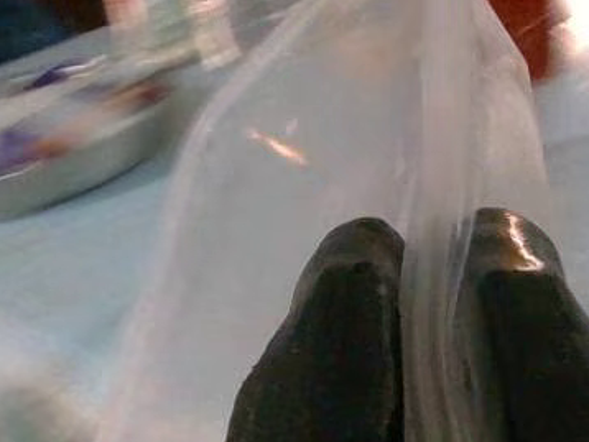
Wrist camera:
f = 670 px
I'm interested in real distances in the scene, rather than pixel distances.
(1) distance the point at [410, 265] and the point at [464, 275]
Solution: 8 millimeters
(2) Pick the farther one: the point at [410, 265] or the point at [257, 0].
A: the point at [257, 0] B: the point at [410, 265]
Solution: A: the point at [257, 0]
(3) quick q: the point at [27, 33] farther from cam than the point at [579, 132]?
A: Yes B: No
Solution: A: Yes
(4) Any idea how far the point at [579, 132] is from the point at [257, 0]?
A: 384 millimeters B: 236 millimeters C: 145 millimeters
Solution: B: 236 millimeters
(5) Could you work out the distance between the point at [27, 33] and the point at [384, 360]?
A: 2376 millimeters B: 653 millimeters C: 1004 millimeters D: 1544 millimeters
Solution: C: 1004 millimeters
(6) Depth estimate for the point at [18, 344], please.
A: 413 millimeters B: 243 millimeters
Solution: B: 243 millimeters
